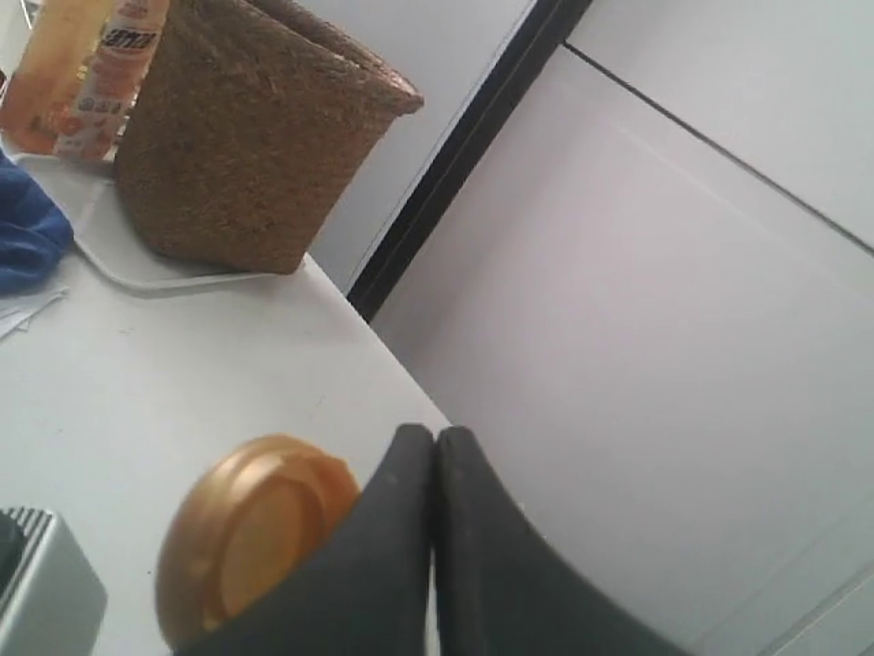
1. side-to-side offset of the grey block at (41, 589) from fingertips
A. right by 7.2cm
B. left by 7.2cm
B
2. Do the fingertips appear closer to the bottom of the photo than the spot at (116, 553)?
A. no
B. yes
A
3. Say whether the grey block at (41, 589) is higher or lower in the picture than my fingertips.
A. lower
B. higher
A
